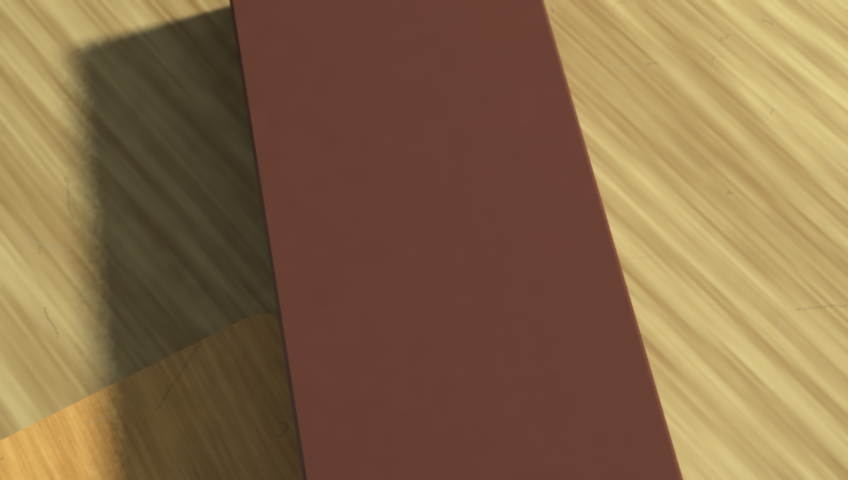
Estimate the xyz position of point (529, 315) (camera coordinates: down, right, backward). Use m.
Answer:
(0.015, 0.021, -0.299)

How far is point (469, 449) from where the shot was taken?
0.935ft

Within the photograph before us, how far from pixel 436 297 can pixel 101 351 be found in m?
0.081

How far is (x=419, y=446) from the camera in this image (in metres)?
0.285

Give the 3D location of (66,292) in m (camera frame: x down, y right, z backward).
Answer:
(0.012, -0.082, -0.339)

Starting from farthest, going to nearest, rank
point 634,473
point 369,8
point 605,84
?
point 605,84 > point 369,8 > point 634,473

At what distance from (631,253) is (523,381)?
6.3 cm

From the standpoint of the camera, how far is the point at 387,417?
288mm

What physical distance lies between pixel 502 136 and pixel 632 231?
0.045m

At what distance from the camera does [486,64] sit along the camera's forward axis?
1.087 ft

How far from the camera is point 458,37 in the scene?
0.335 metres

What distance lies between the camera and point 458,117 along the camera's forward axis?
1.063 ft

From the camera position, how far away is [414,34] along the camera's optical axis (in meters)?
0.336

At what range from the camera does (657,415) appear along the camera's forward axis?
28.8 cm

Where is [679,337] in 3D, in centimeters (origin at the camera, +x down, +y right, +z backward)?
(2.2, 5.7, -33.2)

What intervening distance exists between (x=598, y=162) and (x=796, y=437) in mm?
81

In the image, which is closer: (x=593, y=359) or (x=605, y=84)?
(x=593, y=359)

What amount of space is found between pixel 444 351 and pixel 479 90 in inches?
2.54

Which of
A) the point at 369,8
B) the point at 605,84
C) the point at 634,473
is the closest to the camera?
the point at 634,473

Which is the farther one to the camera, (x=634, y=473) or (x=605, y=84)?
(x=605, y=84)

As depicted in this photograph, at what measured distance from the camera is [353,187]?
1.034ft

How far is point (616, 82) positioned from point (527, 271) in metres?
0.082
